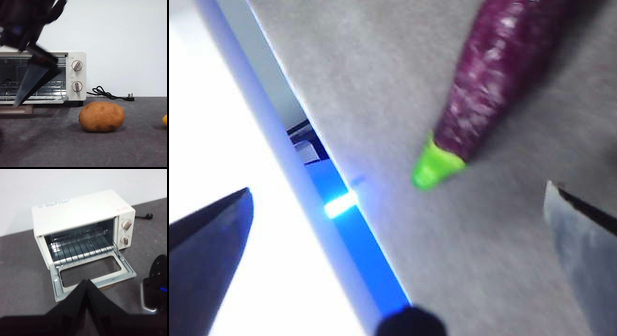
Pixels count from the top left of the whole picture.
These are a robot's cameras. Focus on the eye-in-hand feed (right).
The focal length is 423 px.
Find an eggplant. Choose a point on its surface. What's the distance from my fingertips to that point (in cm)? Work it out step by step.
Where the fingertips would meet: pixel (404, 196), depth ~ 13.4 cm
Eggplant: pixel (520, 32), depth ~ 16.1 cm
Forward = object depth - fingertip depth = 16.1 - 13.4 = 2.7 cm
Right of the fingertips ~ 4.4 cm
Down from the fingertips ~ -5.7 cm
Total distance = sqrt(forward**2 + right**2 + down**2) = sqrt(2.7**2 + 4.4**2 + (-5.7)**2) = 7.7 cm
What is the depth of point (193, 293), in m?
0.095
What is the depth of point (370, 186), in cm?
21.6
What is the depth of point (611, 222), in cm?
10.8
